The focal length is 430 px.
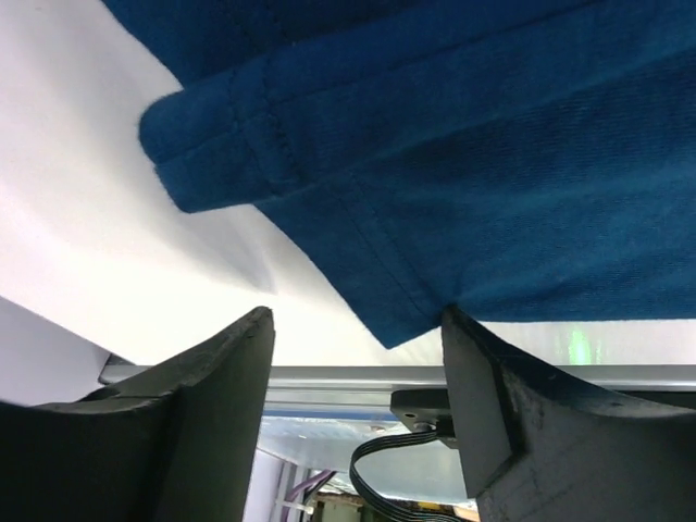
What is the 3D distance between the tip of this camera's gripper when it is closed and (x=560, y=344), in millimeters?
82

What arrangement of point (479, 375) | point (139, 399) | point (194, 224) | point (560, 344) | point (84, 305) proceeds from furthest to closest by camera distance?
point (84, 305), point (560, 344), point (194, 224), point (479, 375), point (139, 399)

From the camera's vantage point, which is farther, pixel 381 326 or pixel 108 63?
pixel 381 326

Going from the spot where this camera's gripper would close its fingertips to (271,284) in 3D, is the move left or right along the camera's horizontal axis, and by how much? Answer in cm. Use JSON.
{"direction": "left", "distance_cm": 3.0}

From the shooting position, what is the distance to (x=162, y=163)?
87mm

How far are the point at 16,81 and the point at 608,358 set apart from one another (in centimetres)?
20.7

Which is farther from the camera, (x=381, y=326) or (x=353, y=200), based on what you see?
(x=381, y=326)

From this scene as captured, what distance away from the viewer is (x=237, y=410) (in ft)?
0.347

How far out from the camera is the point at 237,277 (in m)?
0.151

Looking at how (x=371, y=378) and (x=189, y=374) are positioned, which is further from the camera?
(x=371, y=378)

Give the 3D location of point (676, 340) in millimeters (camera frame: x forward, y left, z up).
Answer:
(149, -115, -28)

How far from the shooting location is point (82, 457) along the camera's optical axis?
53 mm

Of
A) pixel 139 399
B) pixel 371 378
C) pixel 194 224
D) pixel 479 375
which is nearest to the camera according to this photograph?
pixel 139 399

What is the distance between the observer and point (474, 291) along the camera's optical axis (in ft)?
0.425

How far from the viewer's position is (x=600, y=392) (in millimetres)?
76

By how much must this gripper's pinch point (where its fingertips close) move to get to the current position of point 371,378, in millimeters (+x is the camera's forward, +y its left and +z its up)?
(73, -8, -42)

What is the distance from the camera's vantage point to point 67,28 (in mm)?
79

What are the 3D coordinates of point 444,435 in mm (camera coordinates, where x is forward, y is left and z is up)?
(255, -55, -105)

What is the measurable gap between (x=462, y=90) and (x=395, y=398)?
0.196m

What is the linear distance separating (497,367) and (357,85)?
63 millimetres

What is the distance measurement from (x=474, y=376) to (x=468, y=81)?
7.0 centimetres

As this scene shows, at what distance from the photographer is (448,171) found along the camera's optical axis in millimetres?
92

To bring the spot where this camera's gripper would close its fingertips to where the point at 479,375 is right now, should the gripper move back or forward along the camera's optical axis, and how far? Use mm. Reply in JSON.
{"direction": "back", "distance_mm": 46}

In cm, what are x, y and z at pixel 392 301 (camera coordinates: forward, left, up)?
(13.4, -1.2, -1.3)

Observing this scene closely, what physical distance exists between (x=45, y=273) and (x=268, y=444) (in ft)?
0.985

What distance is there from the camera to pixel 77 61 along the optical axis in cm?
8.4

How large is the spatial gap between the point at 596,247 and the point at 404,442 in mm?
172
